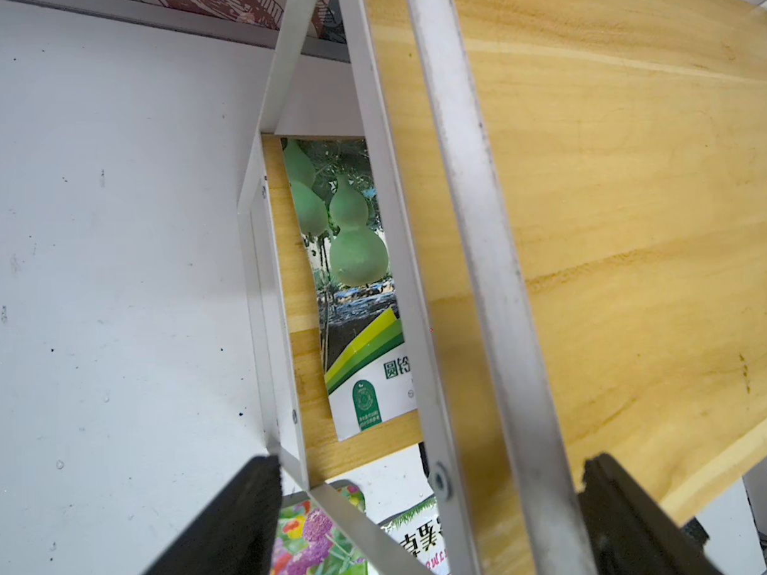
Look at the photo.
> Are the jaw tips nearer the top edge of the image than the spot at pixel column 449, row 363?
no
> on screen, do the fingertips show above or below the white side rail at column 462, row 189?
below
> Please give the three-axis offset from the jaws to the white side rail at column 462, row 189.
0.6 cm to the right, 5.7 cm up, 1.7 cm forward
